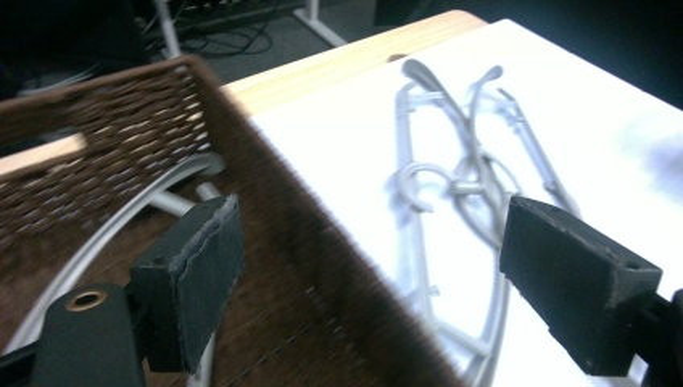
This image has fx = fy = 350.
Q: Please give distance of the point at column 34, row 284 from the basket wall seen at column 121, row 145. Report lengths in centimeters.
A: approx. 12.1cm
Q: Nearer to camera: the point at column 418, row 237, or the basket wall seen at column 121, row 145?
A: the basket wall seen at column 121, row 145
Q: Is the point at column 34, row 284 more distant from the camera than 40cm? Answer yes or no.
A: no
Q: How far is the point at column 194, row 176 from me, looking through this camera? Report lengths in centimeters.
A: approx. 32.2cm
